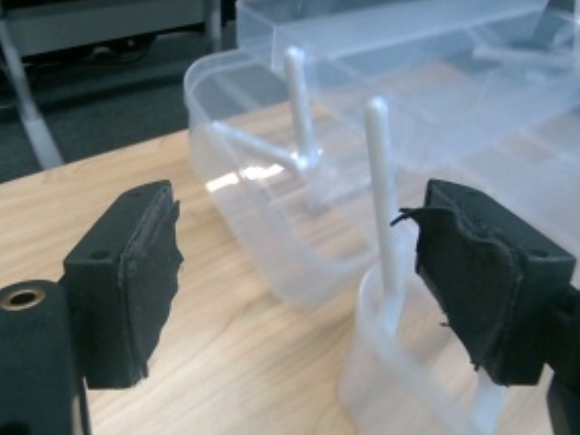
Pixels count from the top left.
Estimate depth: the spot at pixel 64,15. No need to be exact.
142 cm.
Depth reading at the spot at pixel 41,115? No need to be exact.
159 cm.
how far between the spot at pixel 88,109 and the spot at pixel 429,403
No need to be exact.
175 cm.
How far does the spot at pixel 382,74 lie from the point of view of this shot? No need to be exact.
31 cm.
Check which of the spot at pixel 88,109 and the spot at pixel 417,50 is farther from the camera.
The spot at pixel 88,109.
Depth of the spot at pixel 429,403 from the viewer? No need to be exact.
20 cm.
Estimate the distance between the camera and the spot at pixel 213,274. No need to be exact.
36 cm.
Give me the direct distance from the spot at pixel 41,115 to the spot at pixel 213,274. No need to be exact.
156 cm.
